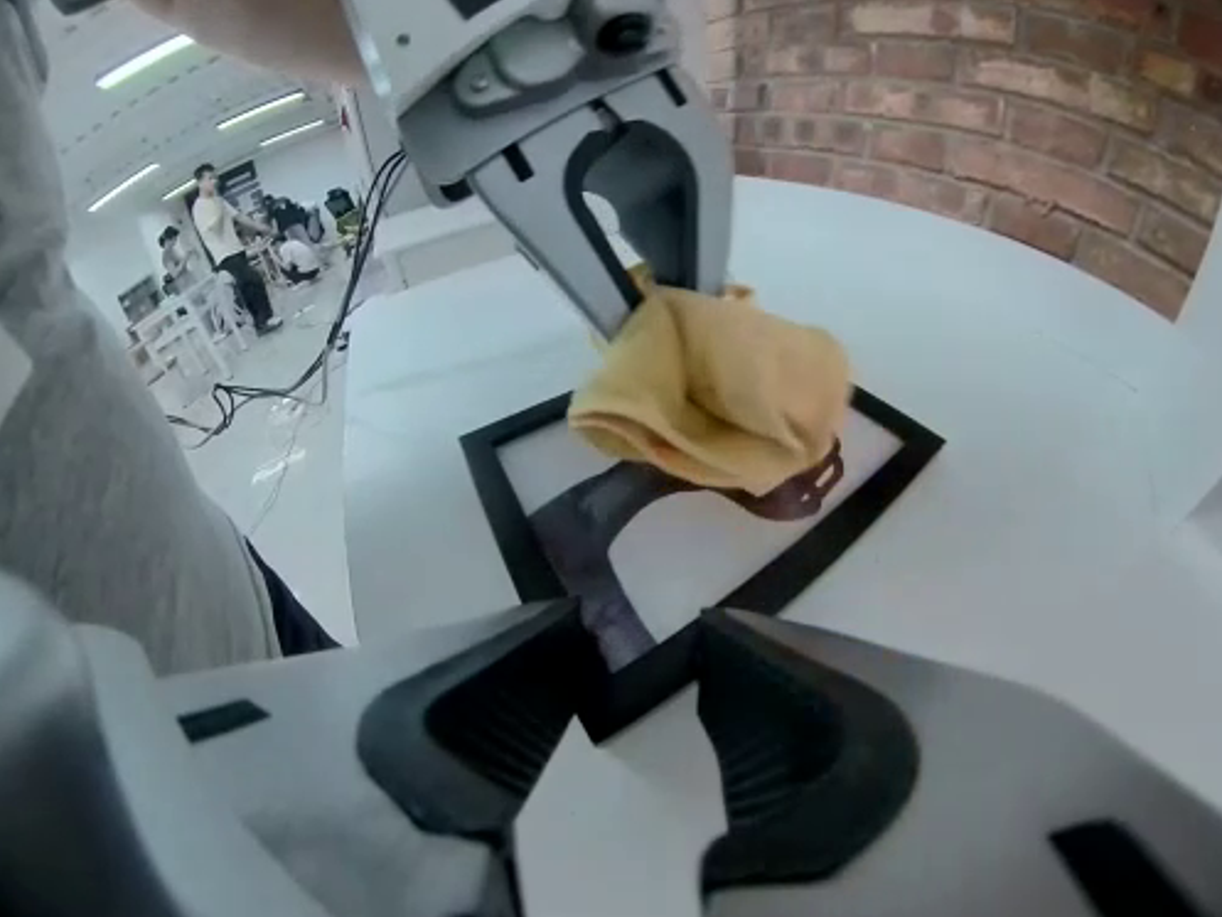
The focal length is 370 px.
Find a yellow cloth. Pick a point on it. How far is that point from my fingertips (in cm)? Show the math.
Where the fingertips would meet: pixel (627, 596), depth: about 10.7 cm
Yellow cloth: pixel (721, 392), depth: about 11.8 cm
Forward = object depth - fingertip depth = 11.8 - 10.7 = 1.1 cm
Right of the fingertips: about 3.0 cm
Down from the fingertips: about -6.2 cm
Straight-line distance = sqrt(forward^2 + right^2 + down^2) = sqrt(1.1^2 + 3.0^2 + (-6.2)^2) = 7.0 cm
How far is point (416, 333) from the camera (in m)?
0.31
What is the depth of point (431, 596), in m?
0.13
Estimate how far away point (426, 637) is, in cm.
7.3
